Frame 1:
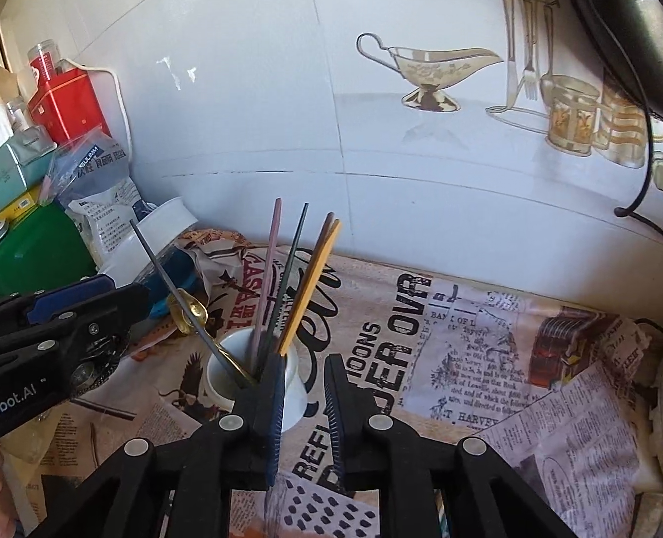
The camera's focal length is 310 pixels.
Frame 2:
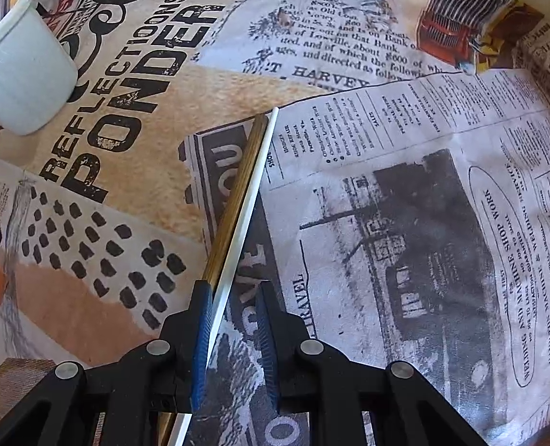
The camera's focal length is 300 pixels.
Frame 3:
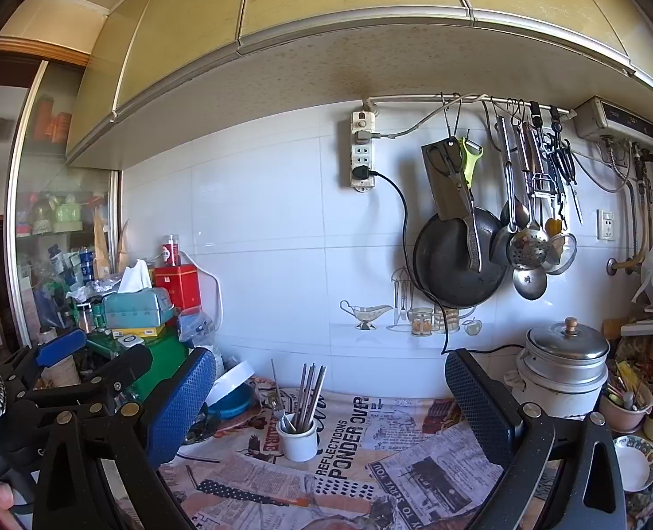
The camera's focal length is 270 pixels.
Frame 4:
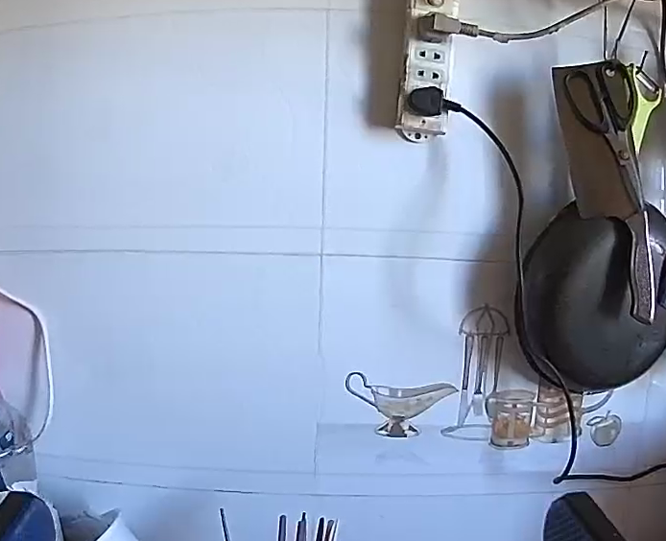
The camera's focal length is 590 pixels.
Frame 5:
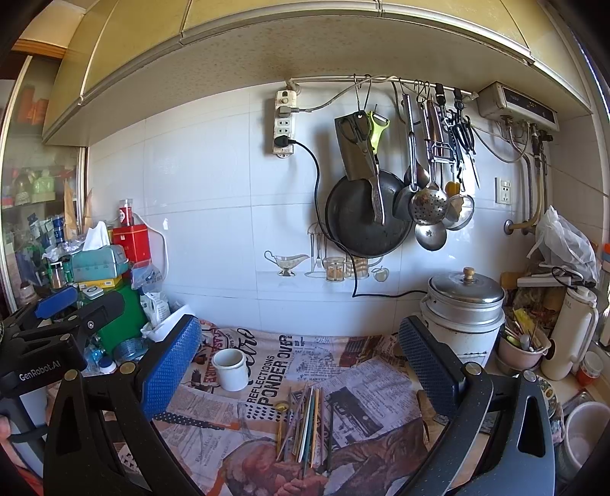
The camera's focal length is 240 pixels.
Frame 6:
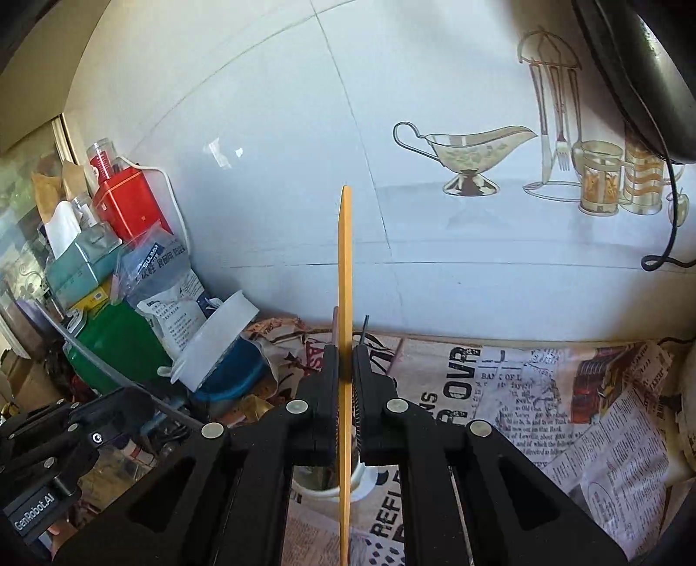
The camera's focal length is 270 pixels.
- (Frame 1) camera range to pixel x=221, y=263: 45.8 cm
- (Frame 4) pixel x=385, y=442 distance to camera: 68.4 cm
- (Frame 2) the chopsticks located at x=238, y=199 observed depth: 13.8 cm
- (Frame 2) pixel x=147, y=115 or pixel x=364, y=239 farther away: Pixel x=147, y=115
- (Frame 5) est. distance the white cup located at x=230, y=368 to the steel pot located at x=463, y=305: 56.7 cm
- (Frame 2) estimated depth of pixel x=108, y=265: 13.5 cm
